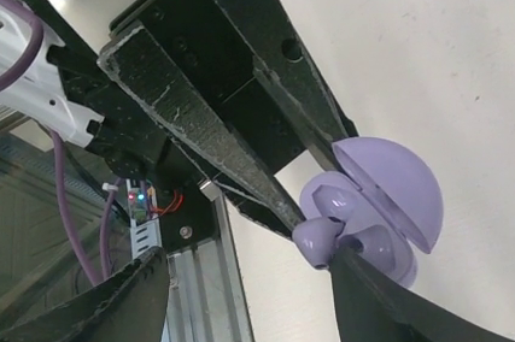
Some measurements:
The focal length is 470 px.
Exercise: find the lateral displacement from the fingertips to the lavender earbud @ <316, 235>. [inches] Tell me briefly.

Looks like 0.8 in right.

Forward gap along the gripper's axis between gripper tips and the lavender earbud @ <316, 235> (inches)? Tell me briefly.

0.2 in ahead.

